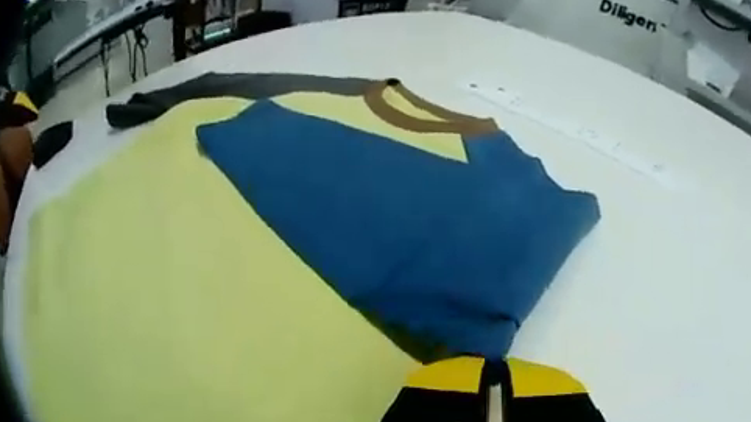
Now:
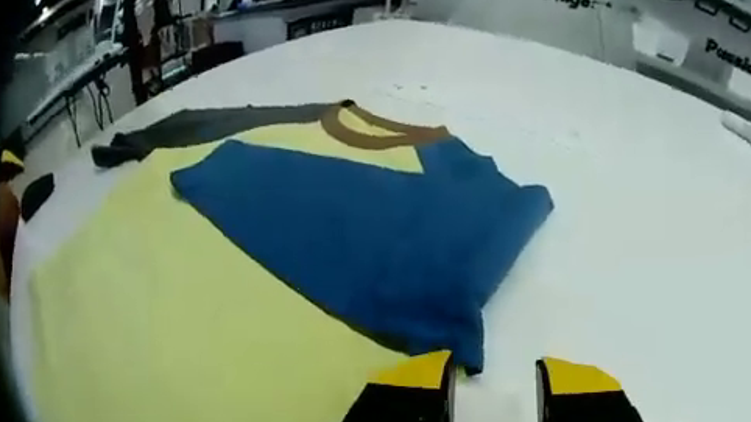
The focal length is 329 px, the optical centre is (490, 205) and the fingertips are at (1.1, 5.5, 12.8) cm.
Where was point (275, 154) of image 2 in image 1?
[311, 122]
